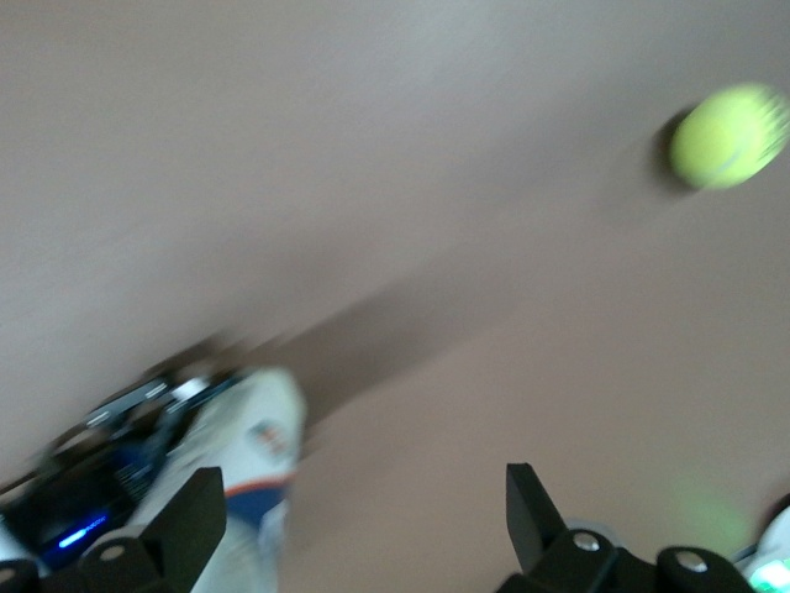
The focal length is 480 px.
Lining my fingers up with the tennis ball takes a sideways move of 25.7 centimeters right.
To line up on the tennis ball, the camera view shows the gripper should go up.
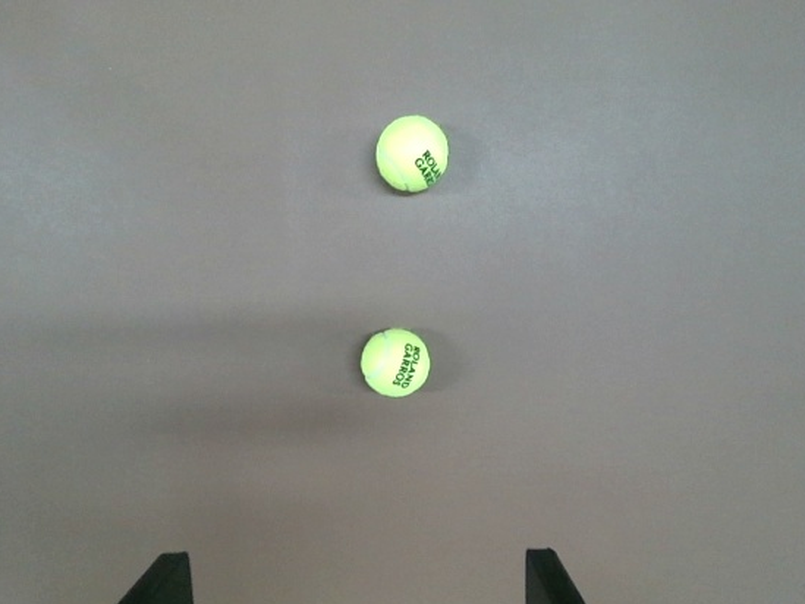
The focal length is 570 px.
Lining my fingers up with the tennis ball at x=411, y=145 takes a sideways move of 2.7 centimeters right.
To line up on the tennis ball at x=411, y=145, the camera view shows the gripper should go up.
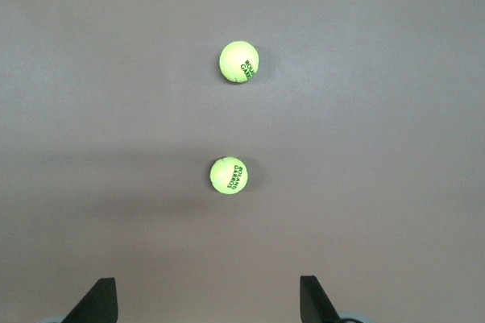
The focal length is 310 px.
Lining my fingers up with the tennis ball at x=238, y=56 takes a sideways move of 3.0 centimeters right.
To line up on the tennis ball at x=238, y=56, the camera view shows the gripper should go up.
